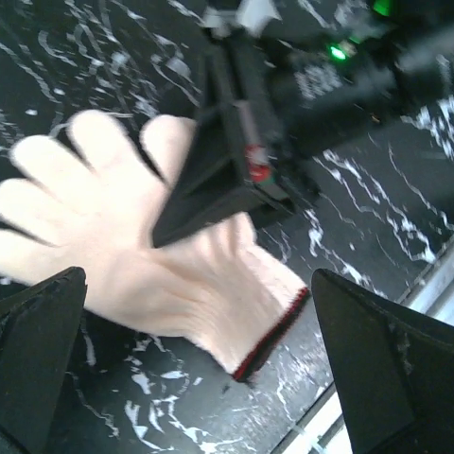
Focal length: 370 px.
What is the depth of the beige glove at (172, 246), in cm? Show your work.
True size: about 20.8 cm
Edges: (15, 178), (303, 304)
Apparent size = sqrt((303 - 15)^2 + (304 - 178)^2) = 314 px
Distance = focal length * true size / apparent size = 370 * 20.8 / 314 = 24.5 cm
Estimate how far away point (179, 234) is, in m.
0.223
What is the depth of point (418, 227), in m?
0.297
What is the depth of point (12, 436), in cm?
9.3
